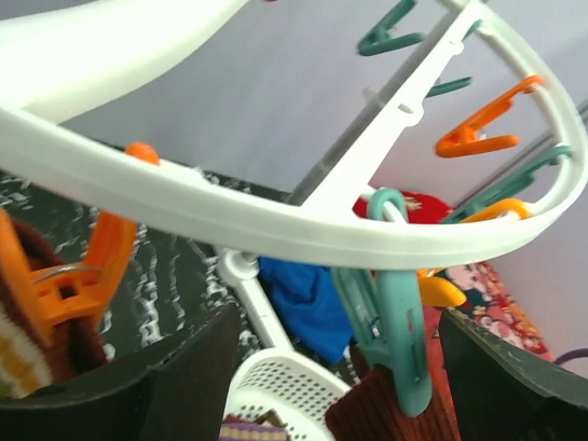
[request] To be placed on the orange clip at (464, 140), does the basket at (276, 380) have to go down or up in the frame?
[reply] up
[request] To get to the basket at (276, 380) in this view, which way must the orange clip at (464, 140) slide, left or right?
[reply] left
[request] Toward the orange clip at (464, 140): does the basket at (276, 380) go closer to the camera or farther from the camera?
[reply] closer
